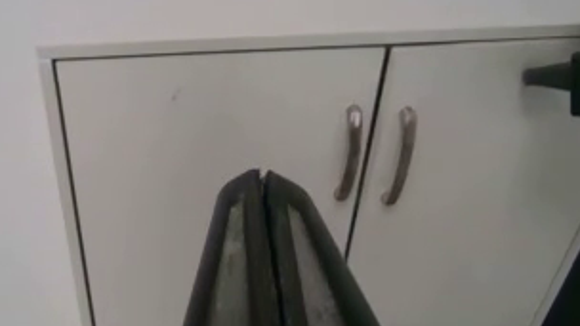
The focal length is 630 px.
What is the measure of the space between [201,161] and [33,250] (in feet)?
1.525

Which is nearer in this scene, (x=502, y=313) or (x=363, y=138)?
(x=363, y=138)

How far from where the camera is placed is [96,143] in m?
0.434

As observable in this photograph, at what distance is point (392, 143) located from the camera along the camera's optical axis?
0.519 m

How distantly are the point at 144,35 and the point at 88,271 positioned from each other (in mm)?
204

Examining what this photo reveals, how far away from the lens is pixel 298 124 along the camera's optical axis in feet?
1.585

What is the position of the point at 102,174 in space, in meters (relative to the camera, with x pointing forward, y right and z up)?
(0.449, -0.140, -0.008)

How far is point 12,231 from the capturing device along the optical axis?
79.1 centimetres

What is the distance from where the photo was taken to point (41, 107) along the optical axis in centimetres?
70.9

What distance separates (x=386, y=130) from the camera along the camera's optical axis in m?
0.511

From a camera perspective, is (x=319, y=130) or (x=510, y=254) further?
(x=510, y=254)

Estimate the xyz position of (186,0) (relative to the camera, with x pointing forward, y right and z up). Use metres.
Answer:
(0.478, -0.080, 0.122)

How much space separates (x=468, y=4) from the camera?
0.522 meters

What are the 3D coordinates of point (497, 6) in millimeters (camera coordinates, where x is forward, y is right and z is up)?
(522, 159, 121)

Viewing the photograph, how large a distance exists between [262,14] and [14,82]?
36.4 cm

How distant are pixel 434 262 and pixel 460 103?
17.3 cm

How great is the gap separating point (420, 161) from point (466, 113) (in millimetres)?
52

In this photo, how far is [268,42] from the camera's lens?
17.21 inches

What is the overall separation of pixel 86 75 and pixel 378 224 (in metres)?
0.290

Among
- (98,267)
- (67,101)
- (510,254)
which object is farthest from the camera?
(510,254)

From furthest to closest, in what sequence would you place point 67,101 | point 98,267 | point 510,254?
point 510,254, point 98,267, point 67,101

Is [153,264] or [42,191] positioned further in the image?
[42,191]

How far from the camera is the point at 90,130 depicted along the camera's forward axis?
0.426 meters
